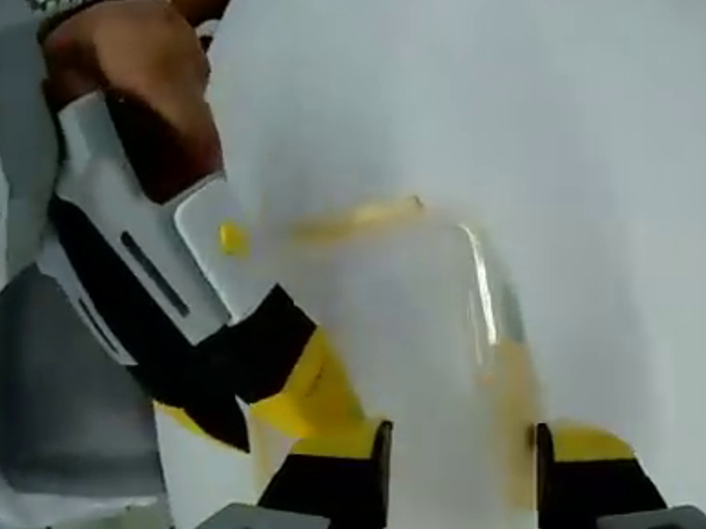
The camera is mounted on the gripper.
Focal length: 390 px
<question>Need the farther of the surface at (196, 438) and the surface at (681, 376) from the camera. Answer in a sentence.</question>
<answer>Of the surface at (196, 438) and the surface at (681, 376), the more distant from the viewpoint is the surface at (196, 438).</answer>
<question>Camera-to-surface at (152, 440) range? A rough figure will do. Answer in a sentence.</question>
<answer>Looking through the camera, the surface at (152, 440) is about 31 cm away.</answer>
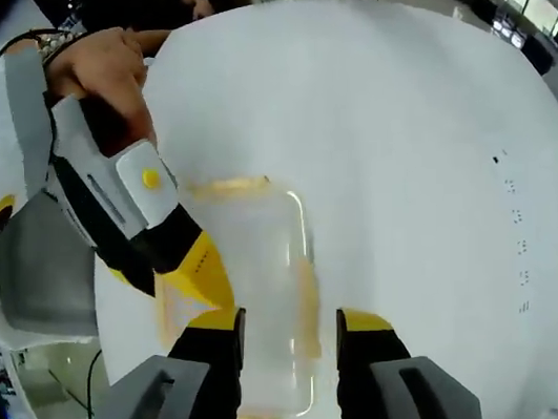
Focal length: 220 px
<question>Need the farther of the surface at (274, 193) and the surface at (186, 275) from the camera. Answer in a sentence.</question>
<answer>Of the surface at (274, 193) and the surface at (186, 275), the more distant from the viewpoint is the surface at (274, 193).</answer>
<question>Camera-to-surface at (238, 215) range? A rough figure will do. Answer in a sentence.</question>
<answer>Looking through the camera, the surface at (238, 215) is about 22 cm away.</answer>
